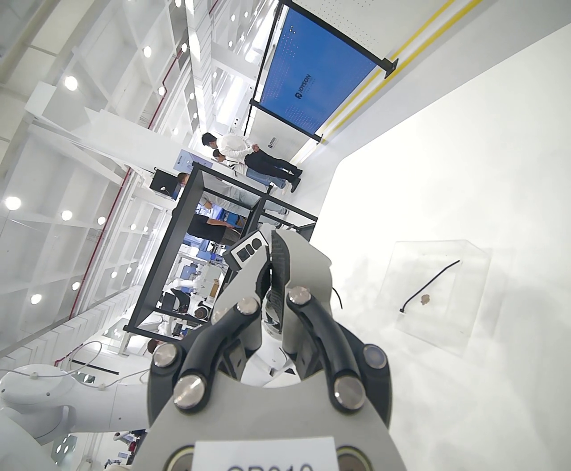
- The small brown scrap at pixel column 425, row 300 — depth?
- About 262 mm
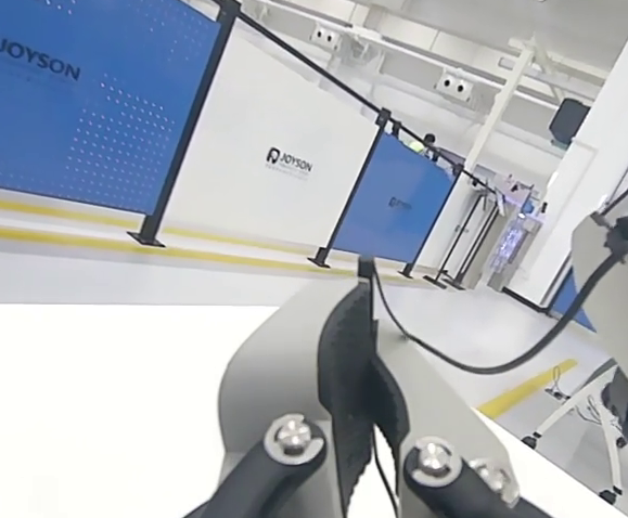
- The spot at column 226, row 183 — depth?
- About 2857 mm
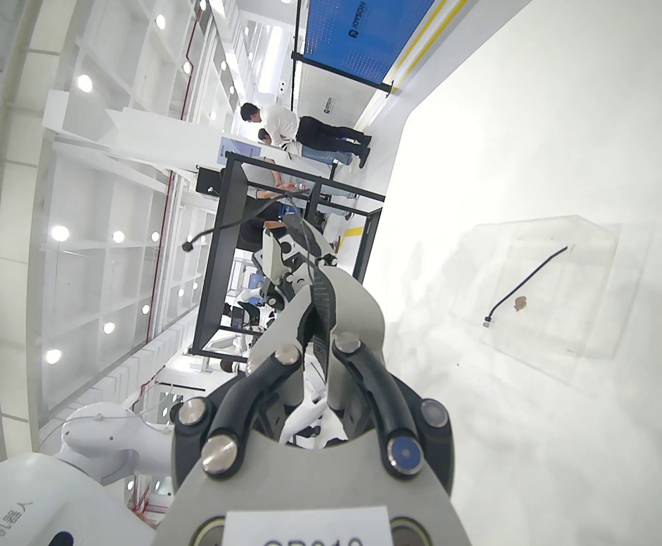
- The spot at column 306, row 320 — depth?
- About 102 mm
